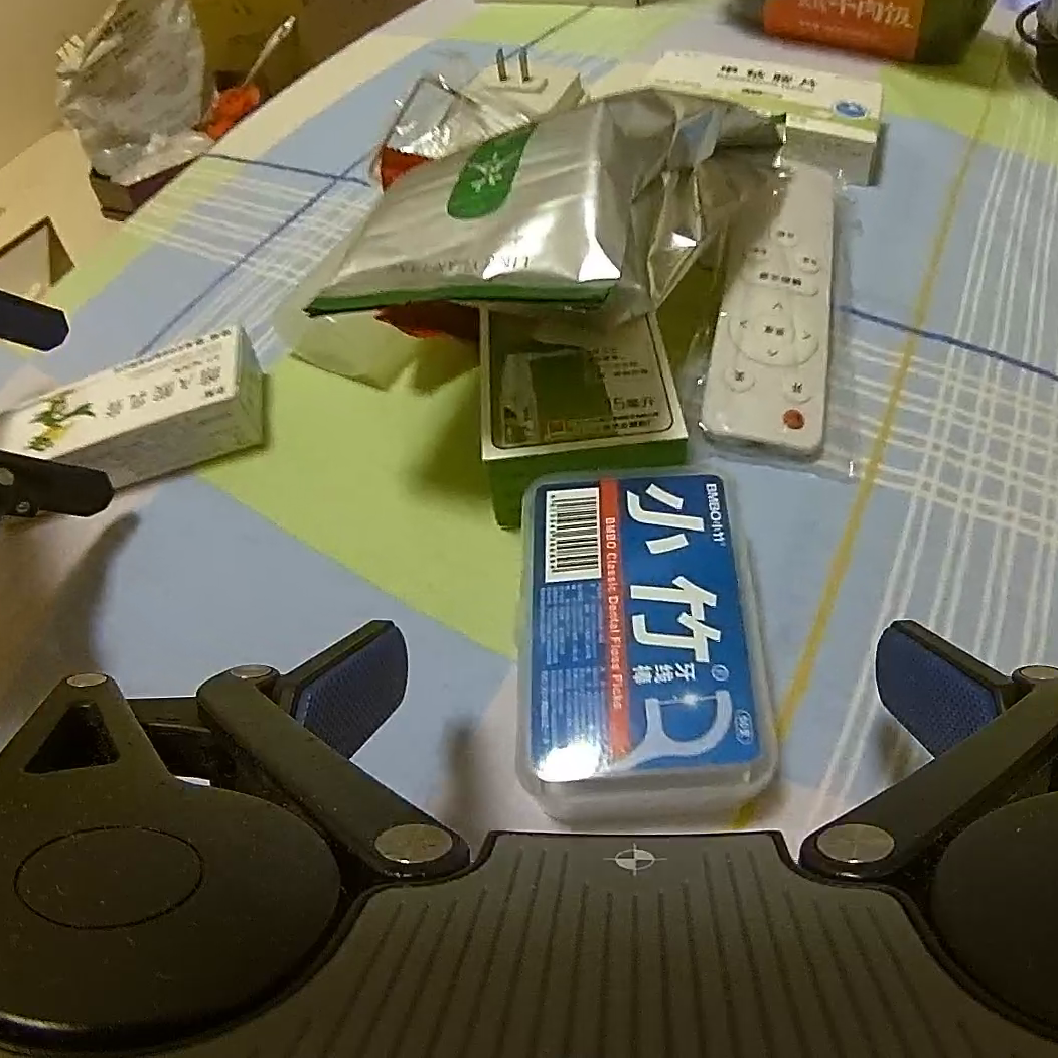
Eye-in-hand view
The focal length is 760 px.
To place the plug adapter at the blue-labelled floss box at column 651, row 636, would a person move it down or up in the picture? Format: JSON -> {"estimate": "down"}
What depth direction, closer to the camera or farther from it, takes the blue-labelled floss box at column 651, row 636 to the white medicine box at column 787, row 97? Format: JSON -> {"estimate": "farther"}
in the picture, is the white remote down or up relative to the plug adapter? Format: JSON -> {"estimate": "down"}
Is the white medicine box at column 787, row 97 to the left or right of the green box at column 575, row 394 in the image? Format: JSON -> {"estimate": "right"}
